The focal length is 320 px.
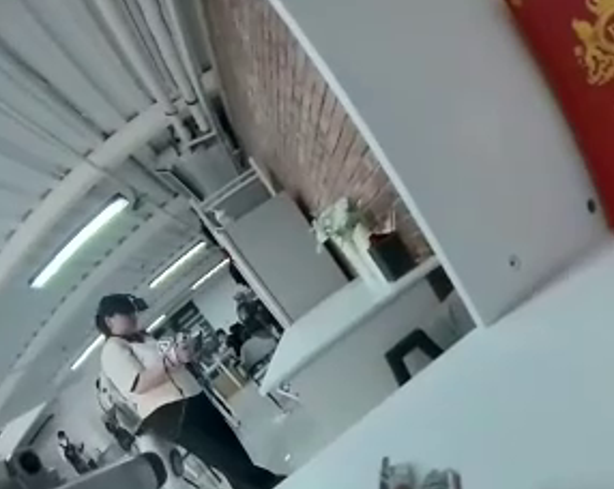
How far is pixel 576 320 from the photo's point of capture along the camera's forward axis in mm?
168

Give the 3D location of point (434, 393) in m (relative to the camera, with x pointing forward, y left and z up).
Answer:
(0.208, -0.090, -0.107)

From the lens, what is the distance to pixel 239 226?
238.7cm

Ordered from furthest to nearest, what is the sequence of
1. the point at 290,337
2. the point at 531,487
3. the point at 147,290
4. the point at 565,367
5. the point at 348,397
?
the point at 147,290 > the point at 290,337 > the point at 348,397 > the point at 565,367 > the point at 531,487

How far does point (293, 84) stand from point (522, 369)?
1369mm

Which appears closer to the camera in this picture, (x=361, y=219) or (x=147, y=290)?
(x=361, y=219)

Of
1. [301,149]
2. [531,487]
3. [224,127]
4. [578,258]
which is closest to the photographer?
[531,487]

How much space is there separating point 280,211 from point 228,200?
28.82 inches

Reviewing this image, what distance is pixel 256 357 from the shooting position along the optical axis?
11.931 feet

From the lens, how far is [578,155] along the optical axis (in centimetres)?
27.2

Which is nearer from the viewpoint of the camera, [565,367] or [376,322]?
[565,367]

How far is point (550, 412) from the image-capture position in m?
0.115

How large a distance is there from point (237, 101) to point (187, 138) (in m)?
0.810

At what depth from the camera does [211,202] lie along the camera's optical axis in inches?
116.35

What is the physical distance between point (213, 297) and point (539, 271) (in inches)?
182.59

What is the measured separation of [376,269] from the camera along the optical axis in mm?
1045

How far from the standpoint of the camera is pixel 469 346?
0.238m

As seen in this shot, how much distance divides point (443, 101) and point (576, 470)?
0.286 m

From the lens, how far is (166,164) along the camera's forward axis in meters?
3.565

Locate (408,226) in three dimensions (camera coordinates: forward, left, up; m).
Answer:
(1.073, -0.326, 0.071)

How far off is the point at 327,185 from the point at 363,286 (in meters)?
0.626

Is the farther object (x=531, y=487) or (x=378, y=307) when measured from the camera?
(x=378, y=307)

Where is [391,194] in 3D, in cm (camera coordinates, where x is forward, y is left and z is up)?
(106.5, -26.0, 16.9)
